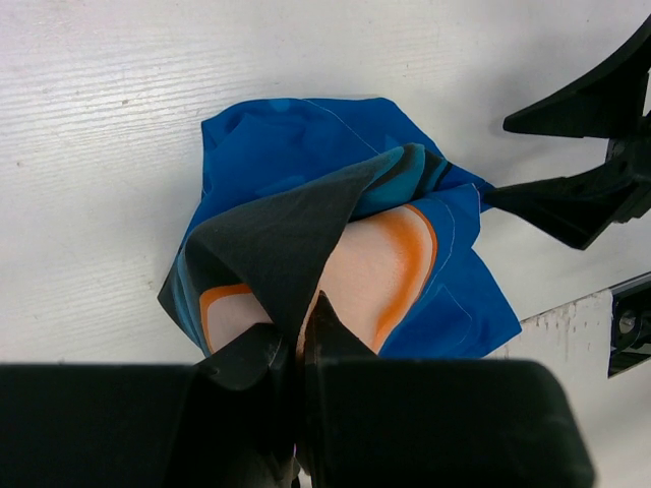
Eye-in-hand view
Give me the depth of pixel column 63, row 74. Give it in cm. Digits only.
Answer:
23.8
Give me the depth of pixel column 221, row 128. Give it in cm. Digits only.
Answer:
27.1
Give me the depth of pixel column 595, row 89. Give it in cm. Digits only.
Answer:
27.1
Give me the depth of pixel column 339, row 290. Give it in cm. Digits only.
Answer:
15.7
Give me the depth of pixel column 271, row 41. Give it in cm. Digits only.
Answer:
27.5
Give me the depth of pixel column 296, row 261. Give it in cm. Digits only.
Answer:
12.9
Please determine how far apart pixel column 63, row 74 and pixel column 595, row 89 are. Give it in cm. Digits only.
Answer:
34.7
